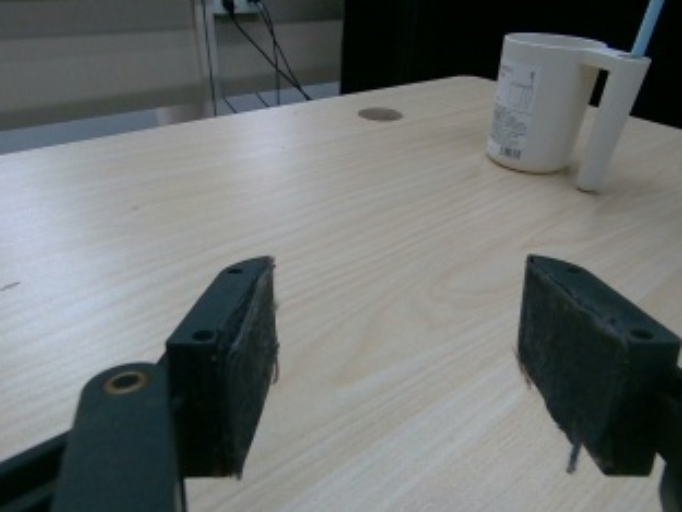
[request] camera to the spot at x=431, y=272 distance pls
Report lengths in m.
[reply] 0.262 m
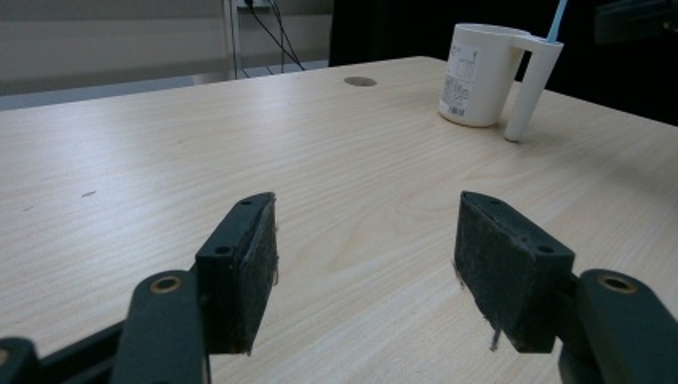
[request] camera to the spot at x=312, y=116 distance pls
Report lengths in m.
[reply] 0.381 m
